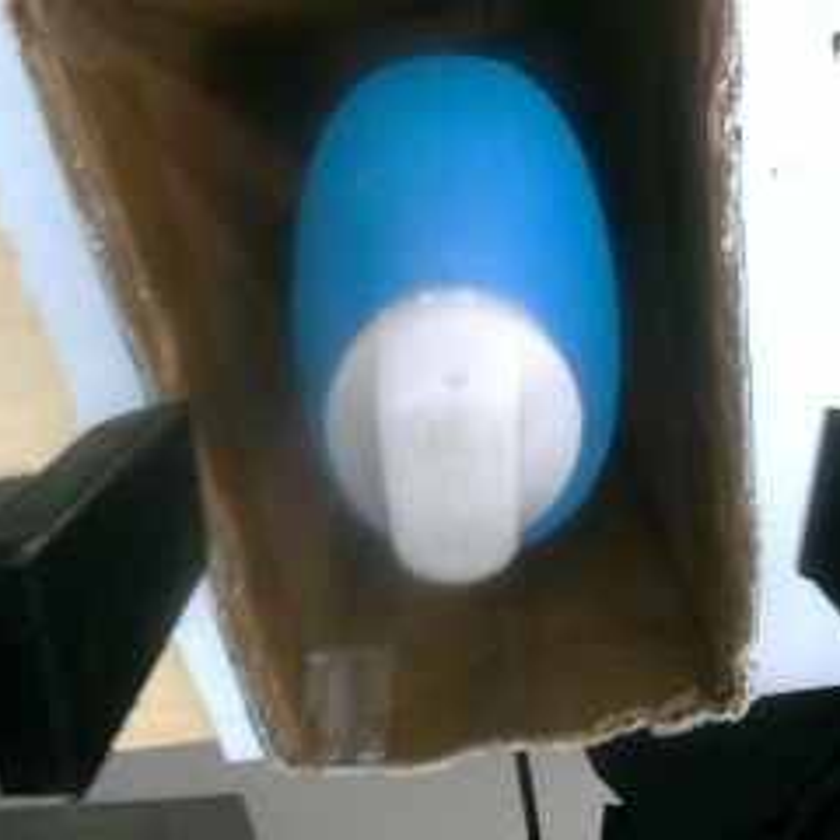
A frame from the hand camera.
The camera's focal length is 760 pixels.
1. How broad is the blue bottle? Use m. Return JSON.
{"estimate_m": 0.050}
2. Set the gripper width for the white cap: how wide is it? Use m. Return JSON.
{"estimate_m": 0.032}
